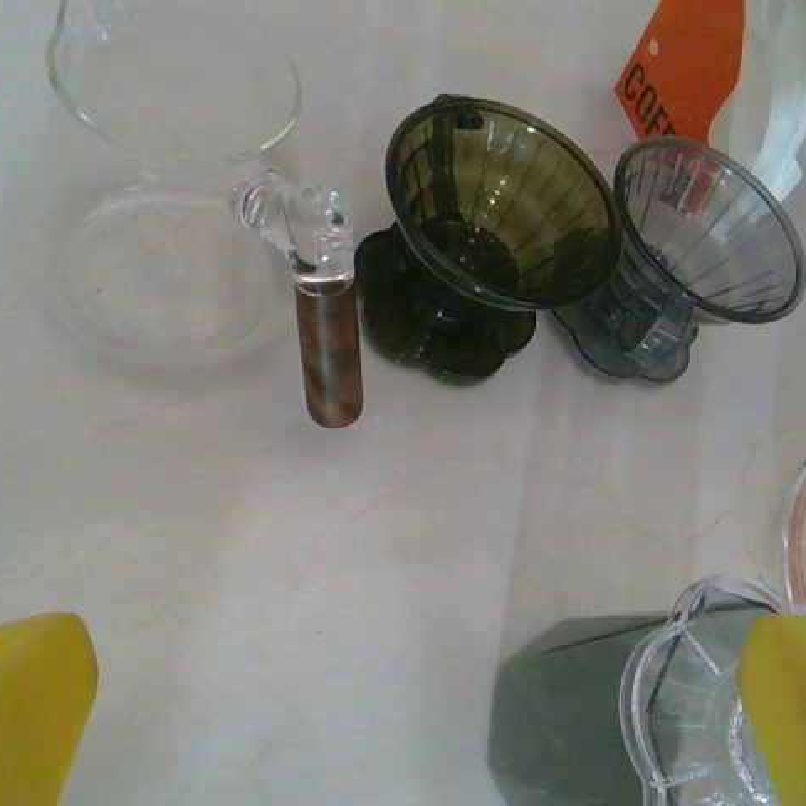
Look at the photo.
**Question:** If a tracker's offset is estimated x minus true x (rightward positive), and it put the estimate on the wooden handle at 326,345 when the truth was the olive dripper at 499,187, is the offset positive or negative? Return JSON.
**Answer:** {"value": "negative"}

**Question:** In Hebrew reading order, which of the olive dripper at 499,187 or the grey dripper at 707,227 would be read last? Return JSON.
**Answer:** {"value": "the olive dripper"}

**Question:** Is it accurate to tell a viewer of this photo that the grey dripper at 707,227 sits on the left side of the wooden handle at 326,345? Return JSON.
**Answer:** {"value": "no"}

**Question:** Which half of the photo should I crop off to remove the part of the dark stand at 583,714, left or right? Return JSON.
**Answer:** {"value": "right"}

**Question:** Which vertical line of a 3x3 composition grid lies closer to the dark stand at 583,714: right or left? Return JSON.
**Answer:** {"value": "right"}

